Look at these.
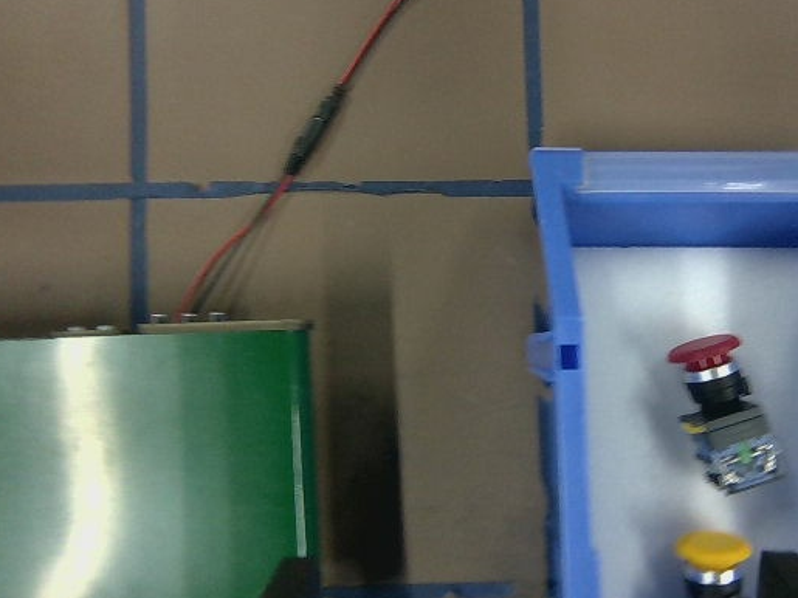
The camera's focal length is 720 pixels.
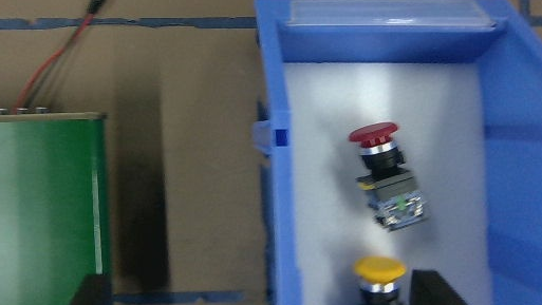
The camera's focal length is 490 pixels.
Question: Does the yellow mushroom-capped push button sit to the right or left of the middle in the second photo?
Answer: Right.

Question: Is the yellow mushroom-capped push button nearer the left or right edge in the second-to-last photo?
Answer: Right.

